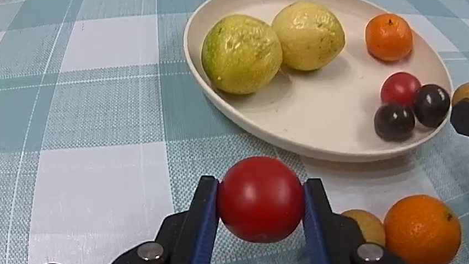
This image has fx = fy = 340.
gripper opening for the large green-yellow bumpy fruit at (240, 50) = 4.6 cm
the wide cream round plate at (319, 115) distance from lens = 21.2 cm
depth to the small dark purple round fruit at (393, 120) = 18.9 cm
